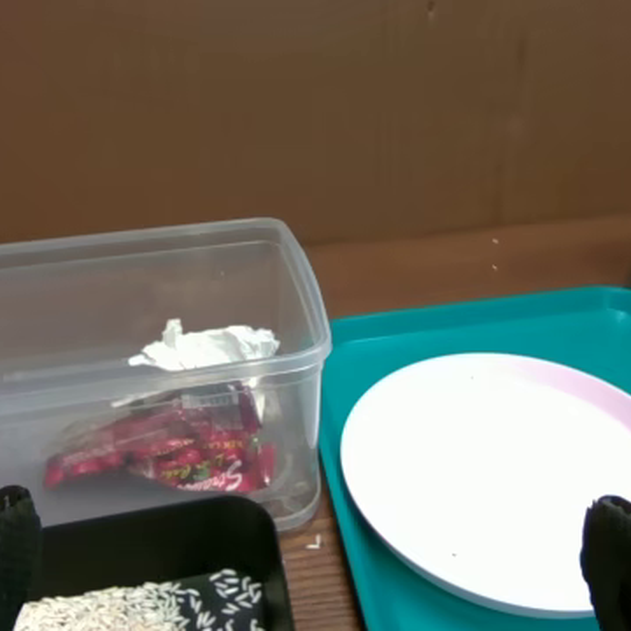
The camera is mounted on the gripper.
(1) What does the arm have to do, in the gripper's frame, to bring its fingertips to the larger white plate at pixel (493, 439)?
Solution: right by 0.107 m; down by 0.142 m; forward by 0.201 m
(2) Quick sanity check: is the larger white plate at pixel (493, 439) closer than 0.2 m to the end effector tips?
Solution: no
